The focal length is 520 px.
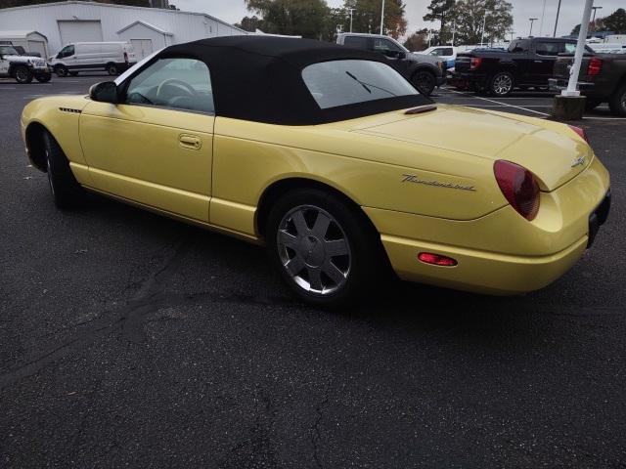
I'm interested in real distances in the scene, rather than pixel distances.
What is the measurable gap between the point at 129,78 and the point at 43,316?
5.71 ft

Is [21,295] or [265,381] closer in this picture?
[265,381]

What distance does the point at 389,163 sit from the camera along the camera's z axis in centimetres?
235

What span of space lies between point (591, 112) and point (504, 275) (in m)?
11.0

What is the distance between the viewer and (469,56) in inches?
622

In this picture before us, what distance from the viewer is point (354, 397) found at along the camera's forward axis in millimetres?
2156

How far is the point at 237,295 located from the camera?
120 inches

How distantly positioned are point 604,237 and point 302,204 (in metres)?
2.56

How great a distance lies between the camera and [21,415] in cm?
205

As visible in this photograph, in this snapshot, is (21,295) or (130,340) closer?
(130,340)

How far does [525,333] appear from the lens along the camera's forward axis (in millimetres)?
2625

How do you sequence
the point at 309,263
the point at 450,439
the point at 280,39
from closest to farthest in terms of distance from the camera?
the point at 450,439 < the point at 309,263 < the point at 280,39

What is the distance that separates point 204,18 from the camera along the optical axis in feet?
166

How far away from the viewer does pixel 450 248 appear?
2.29 m

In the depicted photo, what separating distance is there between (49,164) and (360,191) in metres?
3.06

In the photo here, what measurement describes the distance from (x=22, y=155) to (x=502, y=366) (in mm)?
7075

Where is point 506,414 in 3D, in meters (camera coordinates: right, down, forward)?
(0.77, 0.72, 2.05)

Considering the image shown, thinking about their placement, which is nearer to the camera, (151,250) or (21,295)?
(21,295)

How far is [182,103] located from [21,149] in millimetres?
5538

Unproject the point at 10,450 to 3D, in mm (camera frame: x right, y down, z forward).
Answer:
(-1096, 785, 1872)

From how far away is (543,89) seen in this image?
1627cm

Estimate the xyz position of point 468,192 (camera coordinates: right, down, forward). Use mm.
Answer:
(658, -176, 2193)

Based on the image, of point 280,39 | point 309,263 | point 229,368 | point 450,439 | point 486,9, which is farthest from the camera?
point 486,9
